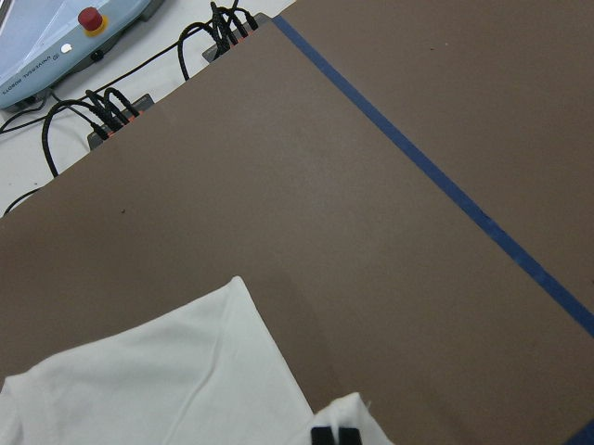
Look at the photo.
In camera coordinates, point <224, 146> has a depth of 37 cm.
In camera coordinates, point <19, 380> has a depth of 33 cm.
In camera coordinates, point <307, 382> has a depth of 28 cm.
In camera coordinates, point <275, 111> has a depth of 37 cm.
In camera coordinates, point <270, 241> has a depth of 33 cm.
In camera coordinates, point <218, 265> has a depth of 33 cm.
The range from the camera to point <508, 26> is 35 cm.
